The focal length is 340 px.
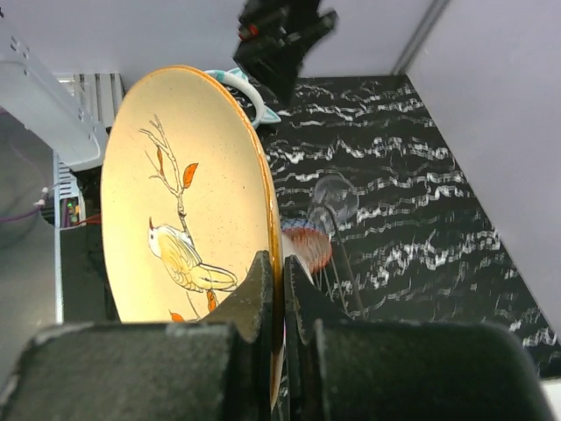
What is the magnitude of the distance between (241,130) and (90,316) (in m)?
0.499

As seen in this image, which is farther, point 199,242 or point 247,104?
point 247,104

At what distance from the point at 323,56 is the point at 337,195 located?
1.223ft

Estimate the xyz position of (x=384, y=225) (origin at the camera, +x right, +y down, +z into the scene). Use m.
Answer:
(0.208, 0.024, 0.713)

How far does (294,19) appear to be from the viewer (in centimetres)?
30.5

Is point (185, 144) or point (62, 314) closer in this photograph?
point (185, 144)

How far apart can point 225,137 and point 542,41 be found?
724 mm

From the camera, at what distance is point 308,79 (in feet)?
2.846

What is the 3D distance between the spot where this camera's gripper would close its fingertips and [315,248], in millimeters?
388

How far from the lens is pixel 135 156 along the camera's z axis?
22.2 cm

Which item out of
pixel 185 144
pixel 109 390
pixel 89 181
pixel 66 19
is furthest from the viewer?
pixel 66 19

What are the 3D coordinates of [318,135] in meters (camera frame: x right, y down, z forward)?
(0.079, -0.181, 0.788)

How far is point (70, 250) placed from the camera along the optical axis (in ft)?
1.828

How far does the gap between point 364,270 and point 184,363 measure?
2.128 ft

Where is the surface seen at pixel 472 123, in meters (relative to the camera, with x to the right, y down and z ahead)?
(0.437, -0.211, 0.787)

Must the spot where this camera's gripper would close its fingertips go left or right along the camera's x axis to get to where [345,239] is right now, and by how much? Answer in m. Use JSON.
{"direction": "right", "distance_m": 0.124}

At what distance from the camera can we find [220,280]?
19.2 centimetres

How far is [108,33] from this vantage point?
66.3cm

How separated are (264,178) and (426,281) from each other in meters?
0.630

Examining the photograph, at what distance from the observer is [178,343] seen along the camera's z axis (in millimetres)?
36

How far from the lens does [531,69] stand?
0.640 metres

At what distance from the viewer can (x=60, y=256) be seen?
0.552 meters

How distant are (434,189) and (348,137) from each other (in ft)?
0.761

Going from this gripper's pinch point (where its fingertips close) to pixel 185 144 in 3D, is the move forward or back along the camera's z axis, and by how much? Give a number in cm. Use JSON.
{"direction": "forward", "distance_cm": 3.9}

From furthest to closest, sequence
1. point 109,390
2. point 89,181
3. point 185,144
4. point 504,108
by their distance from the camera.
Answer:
point 504,108, point 89,181, point 185,144, point 109,390

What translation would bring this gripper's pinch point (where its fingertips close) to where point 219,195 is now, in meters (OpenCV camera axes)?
(-0.032, -0.029, 0.030)

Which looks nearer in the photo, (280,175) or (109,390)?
(109,390)
